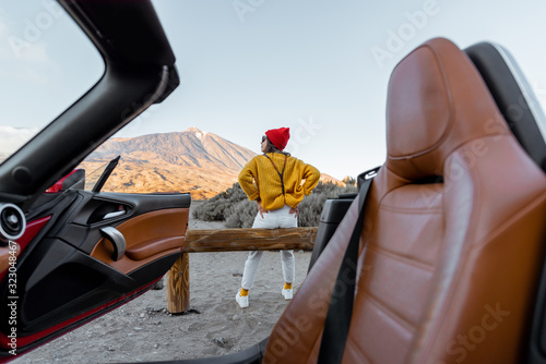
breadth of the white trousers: 0.4 meters
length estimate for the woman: 1.7 meters
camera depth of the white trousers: 3.5 meters
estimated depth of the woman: 3.4 meters
